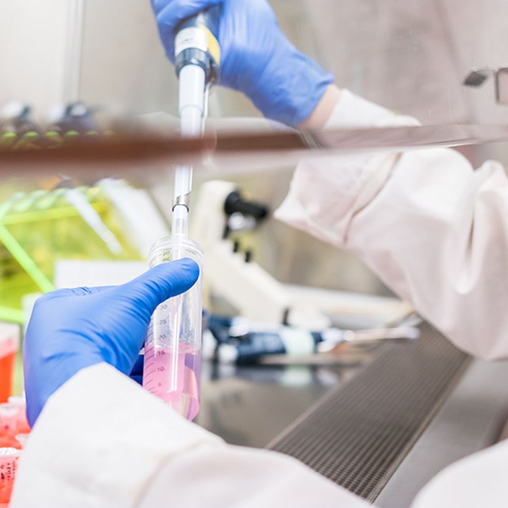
* **camera depth of the clear plastic conical tube near (175, 335):** 54 cm
* **est. length of the clear plastic conical tube near (175, 335):** 11 cm
* **true width of the clear plastic conical tube near (175, 335):** 3 cm
